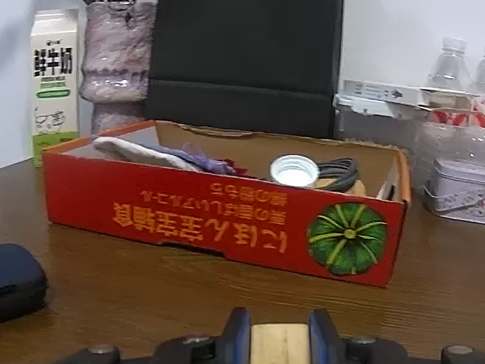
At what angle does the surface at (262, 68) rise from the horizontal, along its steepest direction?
Around 87 deg.
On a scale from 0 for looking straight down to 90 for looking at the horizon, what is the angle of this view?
Around 74 deg.
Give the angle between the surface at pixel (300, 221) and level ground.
Around 88 deg.
